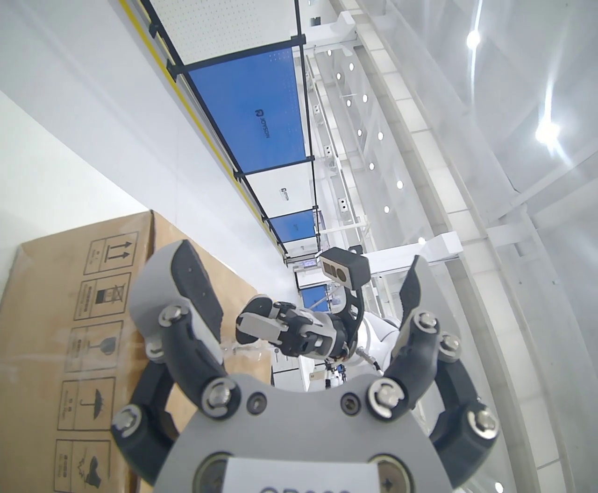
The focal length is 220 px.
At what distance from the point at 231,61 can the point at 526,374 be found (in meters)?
6.810

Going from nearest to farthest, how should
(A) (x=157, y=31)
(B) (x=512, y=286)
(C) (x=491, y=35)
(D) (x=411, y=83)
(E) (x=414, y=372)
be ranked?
(E) (x=414, y=372)
(A) (x=157, y=31)
(C) (x=491, y=35)
(B) (x=512, y=286)
(D) (x=411, y=83)

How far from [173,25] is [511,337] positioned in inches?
266.76

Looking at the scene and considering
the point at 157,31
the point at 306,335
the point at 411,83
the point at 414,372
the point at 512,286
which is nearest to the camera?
the point at 414,372

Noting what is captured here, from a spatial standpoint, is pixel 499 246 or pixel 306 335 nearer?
pixel 306 335

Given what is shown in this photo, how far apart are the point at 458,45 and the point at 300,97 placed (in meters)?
4.243

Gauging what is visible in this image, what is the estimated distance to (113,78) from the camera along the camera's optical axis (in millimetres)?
1125

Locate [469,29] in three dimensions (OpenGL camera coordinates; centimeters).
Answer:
(306.3, 407.8, -373.5)

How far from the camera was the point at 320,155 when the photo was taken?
6388 mm

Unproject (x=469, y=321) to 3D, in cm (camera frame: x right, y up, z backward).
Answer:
(374.9, -173.7, -498.6)

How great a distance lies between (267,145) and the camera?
2.695 meters

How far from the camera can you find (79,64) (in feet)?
2.987

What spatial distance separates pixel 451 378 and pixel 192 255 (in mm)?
110

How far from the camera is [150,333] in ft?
0.245

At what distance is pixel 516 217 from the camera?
14.072 feet

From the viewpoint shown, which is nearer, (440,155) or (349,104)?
(440,155)

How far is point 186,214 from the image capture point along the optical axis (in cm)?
165.3

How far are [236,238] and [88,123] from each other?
1.788 m

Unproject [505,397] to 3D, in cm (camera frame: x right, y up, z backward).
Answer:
(406.5, -308.6, -416.8)

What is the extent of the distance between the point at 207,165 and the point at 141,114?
2.805 ft

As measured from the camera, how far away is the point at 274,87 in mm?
2079

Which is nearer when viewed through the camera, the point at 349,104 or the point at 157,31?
the point at 157,31

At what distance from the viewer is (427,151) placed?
5154 mm
